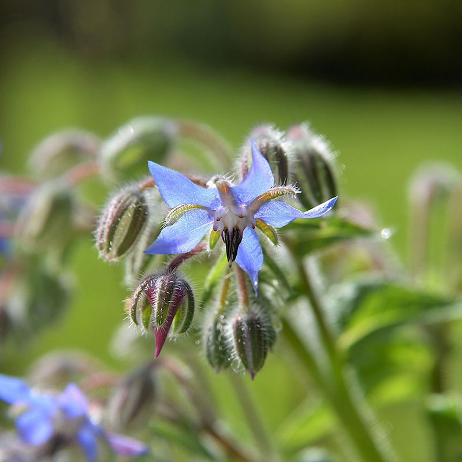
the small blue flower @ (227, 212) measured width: 2.3 centimetres
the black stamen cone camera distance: 15.2 centimetres
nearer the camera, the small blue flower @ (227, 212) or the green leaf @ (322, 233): The small blue flower
